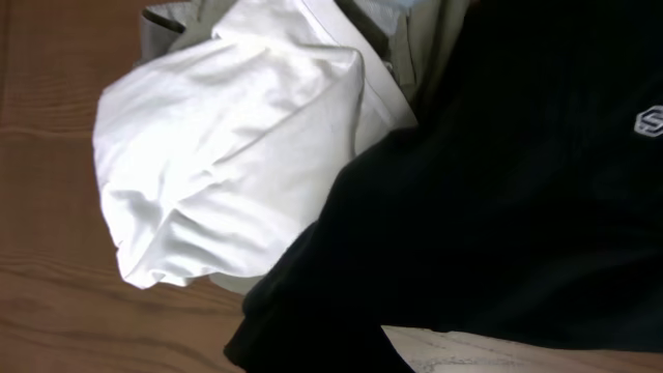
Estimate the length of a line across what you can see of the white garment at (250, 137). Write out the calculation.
Physical span ≈ 23.5 cm
Edges: (110, 230), (376, 55)
Span in pixels = √((376 - 110)² + (230 - 55)²) = 318 px
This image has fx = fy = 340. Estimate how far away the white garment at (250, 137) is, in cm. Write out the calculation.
Distance from the camera = focal length · physical span / span in pixels = 340 · 23.5 / 318 = 25.1 cm
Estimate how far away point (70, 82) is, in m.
0.440
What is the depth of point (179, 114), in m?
0.242
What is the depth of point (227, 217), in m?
0.241
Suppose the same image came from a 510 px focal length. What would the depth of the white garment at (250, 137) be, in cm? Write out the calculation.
Distance from the camera = focal length · physical span / span in pixels = 510 · 23.5 / 318 = 37.7 cm
